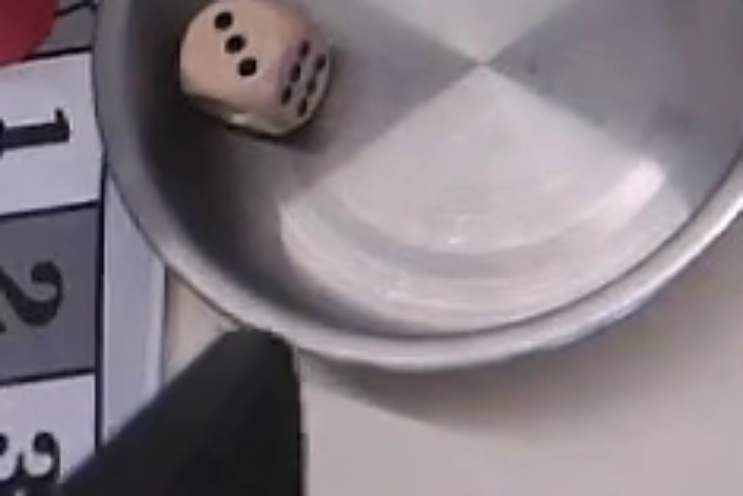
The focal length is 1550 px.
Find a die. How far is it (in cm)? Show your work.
Pixel: (254, 58)
Edge pixels: (185, 41), (326, 88)
Apparent size = √((326 - 185)² + (88 - 41)²) = 149 px
Physical size ≈ 3.8 cm
Depth = focal length · physical size / apparent size = 1550 · 3.8 / 149 = 39.5 cm
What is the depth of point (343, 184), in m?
0.407
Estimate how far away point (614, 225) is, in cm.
38.6
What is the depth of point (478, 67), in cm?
41.3
